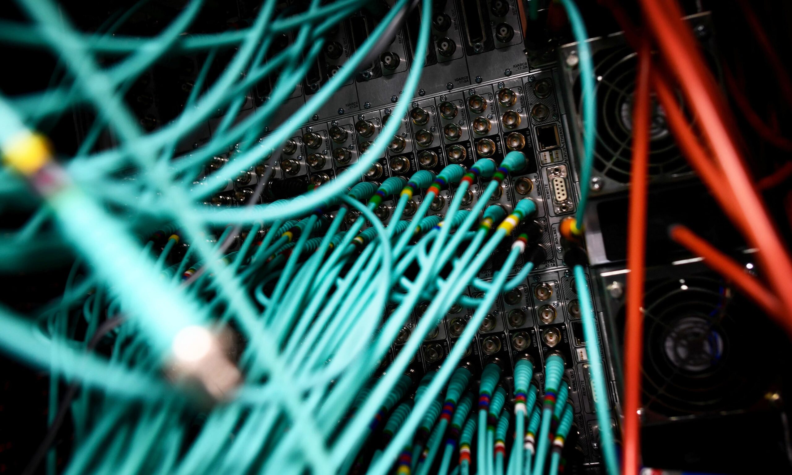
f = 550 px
From pixel 525,305 to the cooling fan seen at 621,115 it is 0.19 meters.
distance from the circular fan grille seen at 702,348 to the red cable seen at 733,274 is roughly 0.07 meters
The depth of the red cable seen at 733,274 is 0.26 meters.
Of the pair pixel 19,58 and pixel 746,325, the one farther out is pixel 19,58.
